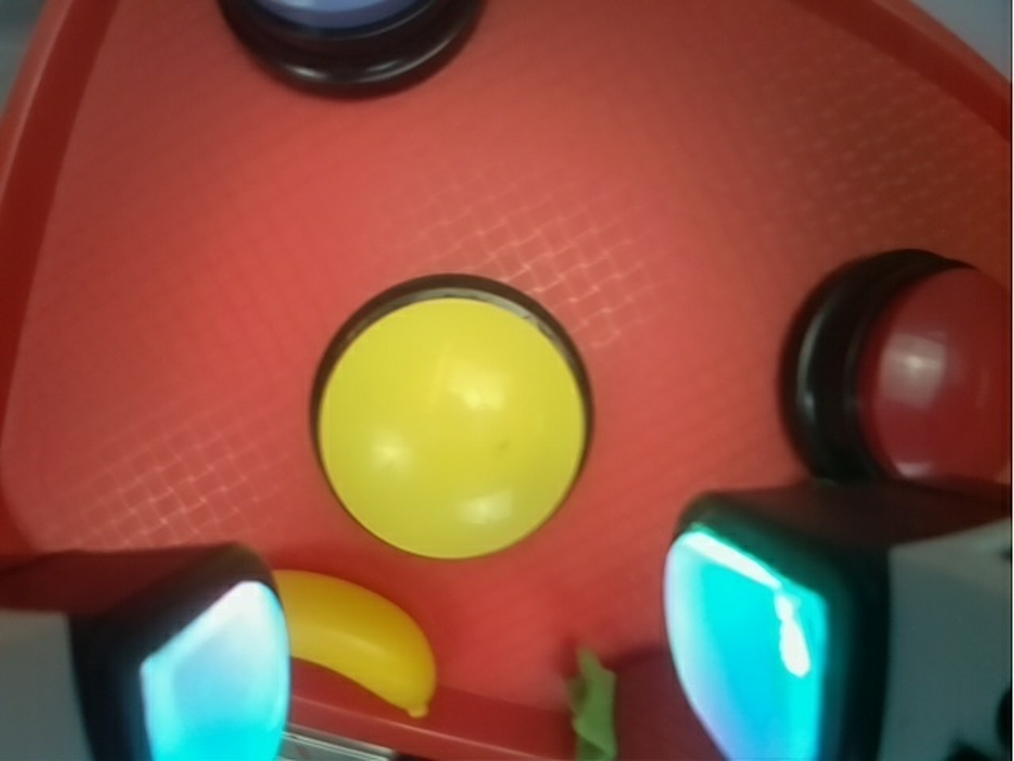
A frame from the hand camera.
From this photo, how wide is the yellow button?
2.7 inches
Straight-line distance, the yellow button at (452, 411) to the red tray at (656, 165)?
4.2 inches
distance from camera to the toy banana?
6.1 inches
